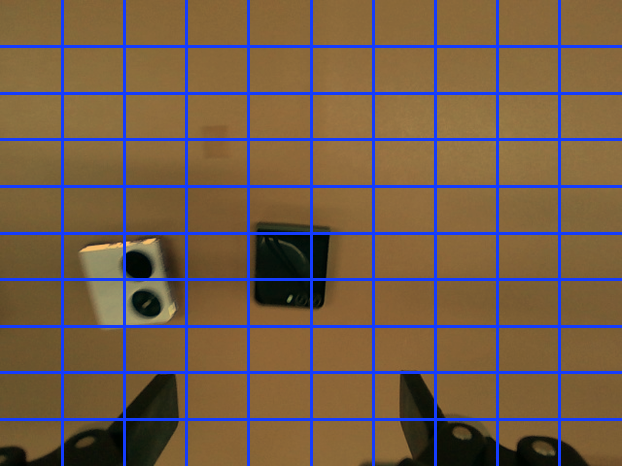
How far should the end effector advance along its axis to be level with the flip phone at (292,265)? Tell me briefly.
21cm in the pointing direction.
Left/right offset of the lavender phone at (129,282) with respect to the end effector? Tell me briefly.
17cm to the left to line up with the lavender phone at (129,282).
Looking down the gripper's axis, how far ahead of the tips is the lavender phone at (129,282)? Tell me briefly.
Still 20cm.
